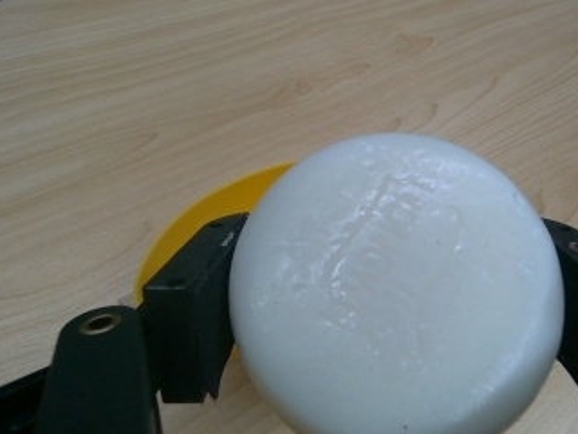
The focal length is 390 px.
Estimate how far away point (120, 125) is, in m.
0.25
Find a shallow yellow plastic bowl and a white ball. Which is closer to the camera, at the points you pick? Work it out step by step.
Shallow yellow plastic bowl: pixel (233, 199), depth ≈ 17.4 cm
White ball: pixel (396, 284), depth ≈ 7.0 cm
Comparison: 7.0 < 17.4
Closer: white ball
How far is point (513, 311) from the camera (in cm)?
6.9
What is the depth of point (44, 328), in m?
0.19
